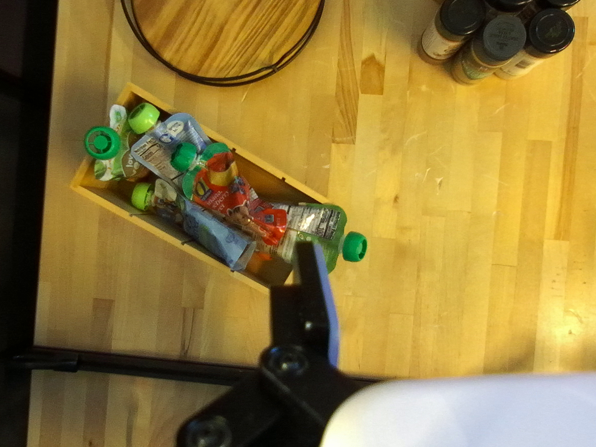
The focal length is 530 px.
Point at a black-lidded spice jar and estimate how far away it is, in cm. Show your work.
Location: (458, 18)
Opposite edges: (435, 14), (466, 40)
Size in pixels = √((466 − 435)² + (40 − 14)²) = 40 px
True size ≈ 4.0 cm
Depth = focal length × true size / size in pixels = 530 × 4.0 / 40 = 53.0 cm
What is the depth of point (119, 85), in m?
0.666
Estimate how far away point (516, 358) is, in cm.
62.6
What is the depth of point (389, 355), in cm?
64.0
